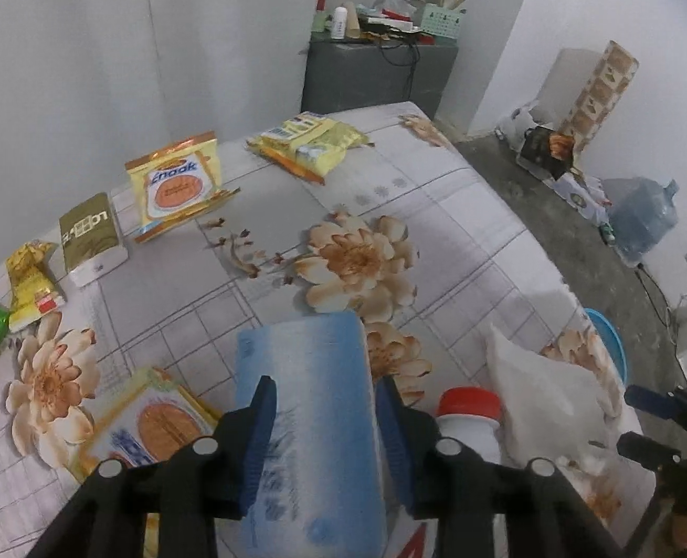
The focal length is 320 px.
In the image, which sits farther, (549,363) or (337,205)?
(337,205)

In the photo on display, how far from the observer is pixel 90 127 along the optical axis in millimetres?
512

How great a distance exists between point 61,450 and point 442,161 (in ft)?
1.499

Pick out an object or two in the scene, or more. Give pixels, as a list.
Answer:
- blue medicine box (309,439)

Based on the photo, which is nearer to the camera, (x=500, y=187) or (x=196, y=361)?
(x=196, y=361)

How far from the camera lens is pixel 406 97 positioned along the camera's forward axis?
3.242ft

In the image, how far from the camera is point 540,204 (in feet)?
3.728

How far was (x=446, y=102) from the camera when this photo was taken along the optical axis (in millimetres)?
1199

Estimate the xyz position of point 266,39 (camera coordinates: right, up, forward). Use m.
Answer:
(-0.183, 0.627, 0.647)

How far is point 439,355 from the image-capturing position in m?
0.225

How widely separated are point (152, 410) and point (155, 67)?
747mm

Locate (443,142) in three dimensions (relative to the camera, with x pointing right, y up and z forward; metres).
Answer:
(0.130, 0.178, 0.379)

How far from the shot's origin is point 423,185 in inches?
12.44

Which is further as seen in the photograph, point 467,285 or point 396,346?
point 467,285

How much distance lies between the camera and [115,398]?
0.172 metres

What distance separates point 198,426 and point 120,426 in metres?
0.053

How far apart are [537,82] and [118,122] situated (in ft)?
5.639

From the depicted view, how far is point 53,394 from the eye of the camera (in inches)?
6.28
